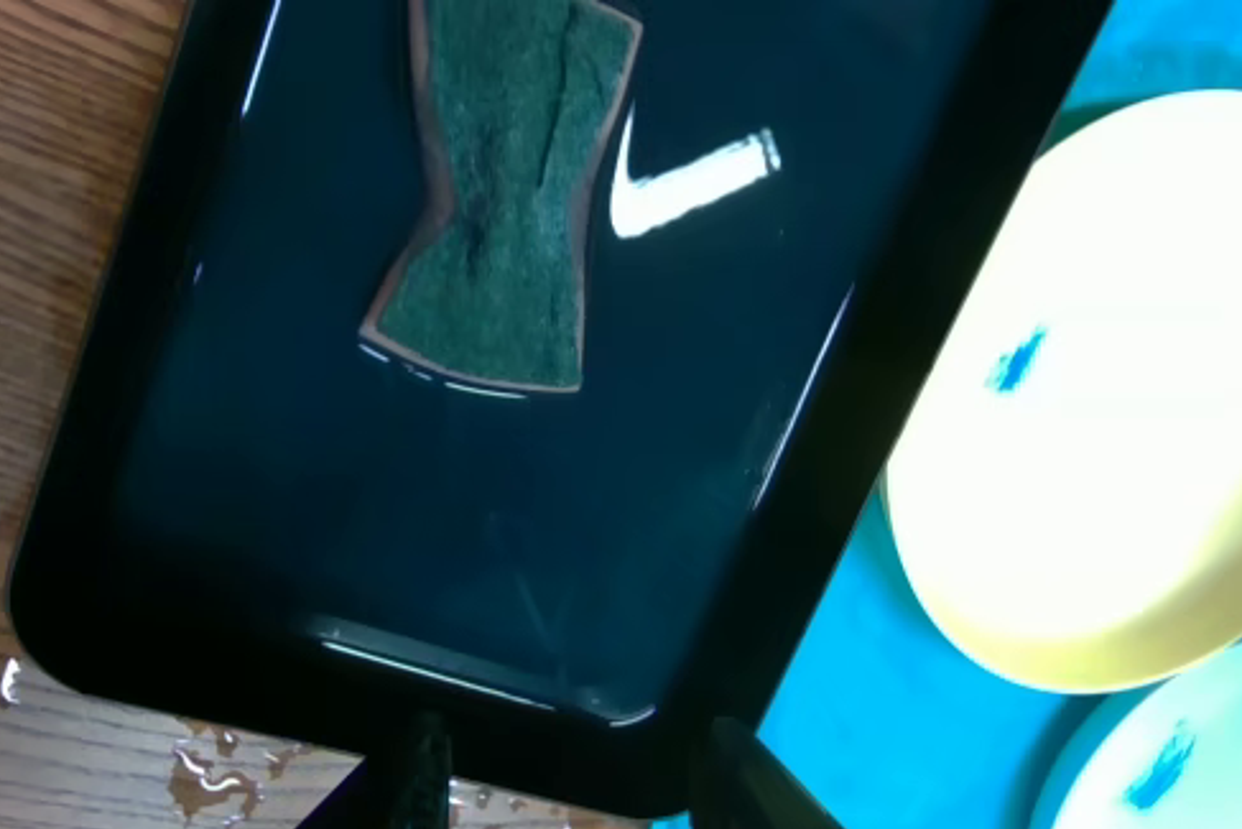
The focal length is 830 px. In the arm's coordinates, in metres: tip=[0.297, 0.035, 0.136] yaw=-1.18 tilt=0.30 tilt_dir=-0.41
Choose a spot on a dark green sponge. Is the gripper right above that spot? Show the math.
Dark green sponge: at (524, 62)
Spot straight below the gripper: (461, 457)
Offset right in the image ≈ 0.014 m
Offset up in the image ≈ 0.096 m
Image right, in the arm's axes = (cos(yaw), sin(yaw)) = (cos(-1.18), sin(-1.18)) = (0.381, -0.925)
Image up, in the arm's axes = (-sin(yaw), cos(yaw)) = (0.925, 0.381)
Move = offset right × image right + offset up × image up = 0.014 × (0.381, -0.925) + 0.096 × (0.925, 0.381) = (0.094, 0.024) m
New position = tip + move = (0.297, 0.035) + (0.094, 0.024) = (0.391, 0.059) m
Distance to move = √(0.094² + 0.024²) = 0.097 m
Lined up (within 0.02 m)? 0.097 ≥ 0.02, so no
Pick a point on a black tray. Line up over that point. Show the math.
Black tray: at (348, 547)
Spot straight below the gripper: (461, 457)
Offset right in the image ≈ -0.032 m
Offset up in the image ≈ -0.025 m
Image right, in the arm's axes = (cos(yaw), sin(yaw)) = (cos(-1.18), sin(-1.18)) = (0.381, -0.925)
Image up, in the arm's axes = (-sin(yaw), cos(yaw)) = (0.925, 0.381)
Move = offset right × image right + offset up × image up = -0.032 × (0.381, -0.925) + (-0.025) × (0.925, 0.381) = (-0.035, 0.020) m
New position = tip + move = (0.297, 0.035) + (-0.035, 0.020) = (0.262, 0.055) m
Distance to move = √((-0.035)² + 0.020²) = 0.040 m
Lined up before the move (within 0.02 m)? 0.040 ≥ 0.02, so no
